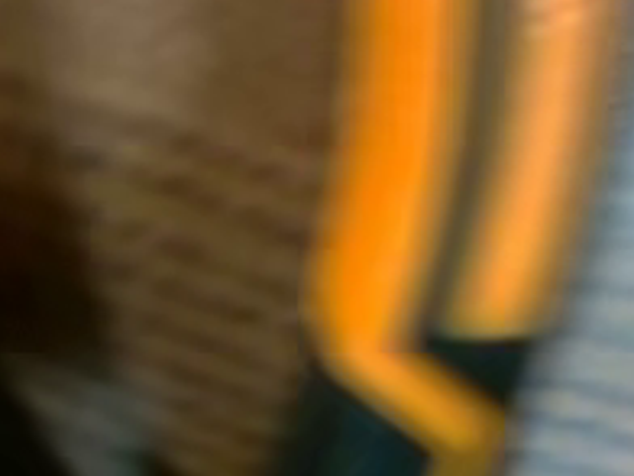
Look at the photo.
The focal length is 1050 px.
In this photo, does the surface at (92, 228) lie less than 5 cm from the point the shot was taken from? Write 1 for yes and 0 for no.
0

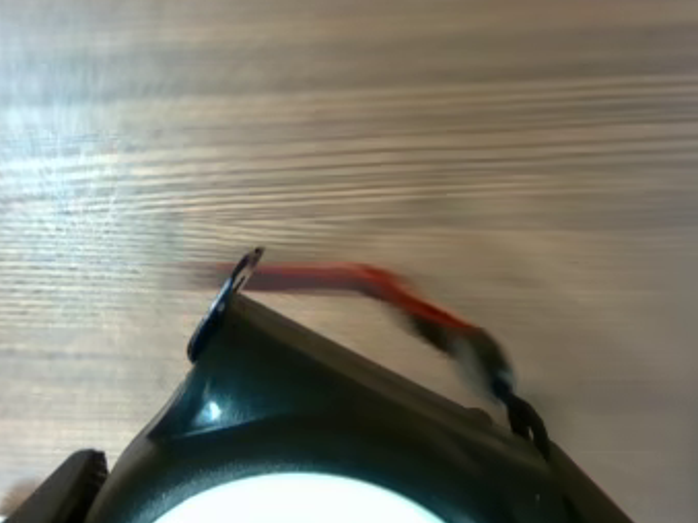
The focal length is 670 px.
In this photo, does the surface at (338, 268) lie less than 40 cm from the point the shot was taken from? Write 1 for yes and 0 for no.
1

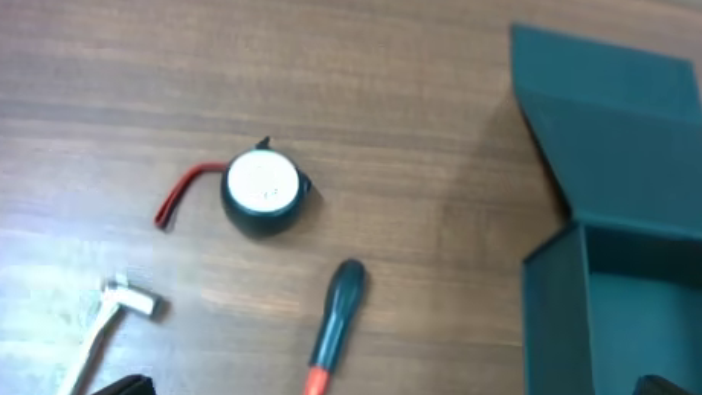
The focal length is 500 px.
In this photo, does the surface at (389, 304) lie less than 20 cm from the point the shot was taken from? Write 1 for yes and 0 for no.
0

